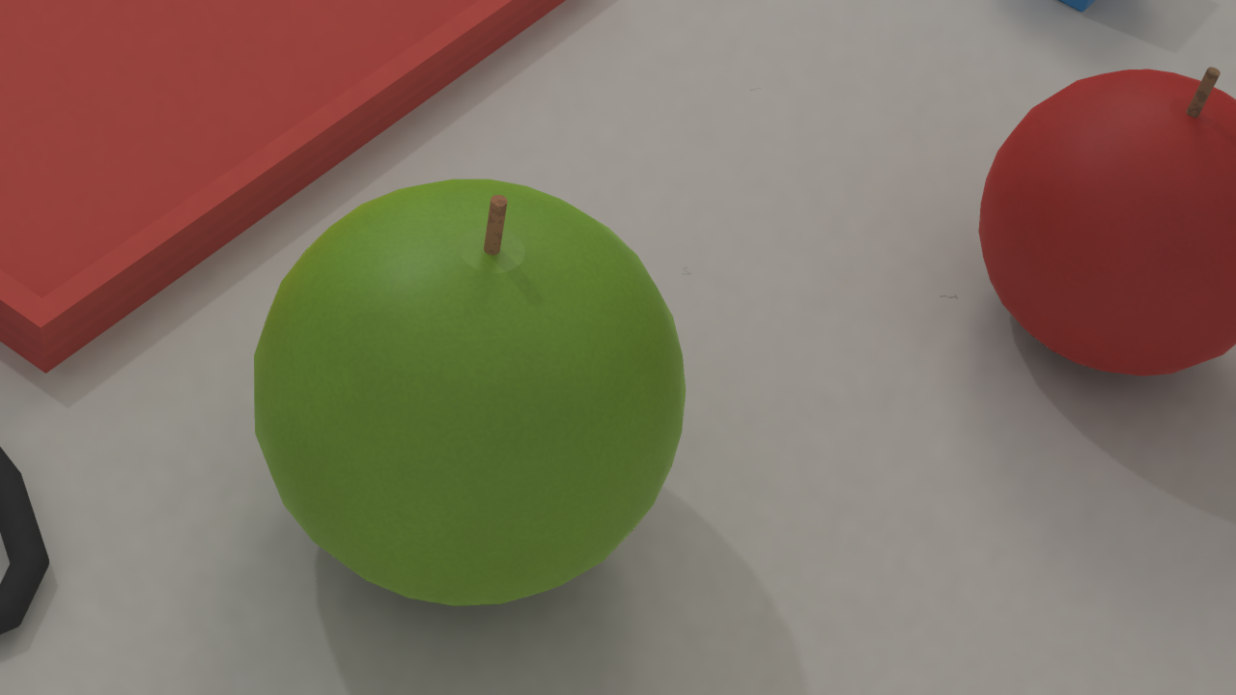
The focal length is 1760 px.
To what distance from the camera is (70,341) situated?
1.065 ft

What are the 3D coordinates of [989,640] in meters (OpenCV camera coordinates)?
(0.067, 0.052, 0.316)

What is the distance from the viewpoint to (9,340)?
32.4cm

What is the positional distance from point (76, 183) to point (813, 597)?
16.7cm

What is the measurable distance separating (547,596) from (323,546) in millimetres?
45

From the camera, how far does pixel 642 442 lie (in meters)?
0.273

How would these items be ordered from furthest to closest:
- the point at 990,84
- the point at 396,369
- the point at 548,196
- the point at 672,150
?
the point at 990,84 → the point at 672,150 → the point at 548,196 → the point at 396,369

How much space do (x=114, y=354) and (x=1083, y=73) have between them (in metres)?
0.247

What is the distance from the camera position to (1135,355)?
0.342 m

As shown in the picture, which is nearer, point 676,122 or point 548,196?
point 548,196

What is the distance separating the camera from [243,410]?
32.5 centimetres

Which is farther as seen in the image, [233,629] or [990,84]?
[990,84]

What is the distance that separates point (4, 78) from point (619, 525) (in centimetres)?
18.0

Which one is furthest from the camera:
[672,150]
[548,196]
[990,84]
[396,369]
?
[990,84]

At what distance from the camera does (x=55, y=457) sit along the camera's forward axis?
0.311m

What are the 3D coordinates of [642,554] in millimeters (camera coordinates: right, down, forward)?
(4, 37, 317)

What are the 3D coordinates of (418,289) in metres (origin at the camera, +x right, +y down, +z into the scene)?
(-0.030, -0.009, 0.264)

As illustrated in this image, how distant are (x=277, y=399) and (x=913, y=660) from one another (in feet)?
0.397

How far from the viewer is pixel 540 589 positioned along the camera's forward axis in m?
0.283

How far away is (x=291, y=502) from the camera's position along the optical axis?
279 mm

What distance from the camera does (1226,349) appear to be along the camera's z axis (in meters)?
0.349

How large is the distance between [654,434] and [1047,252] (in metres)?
0.103
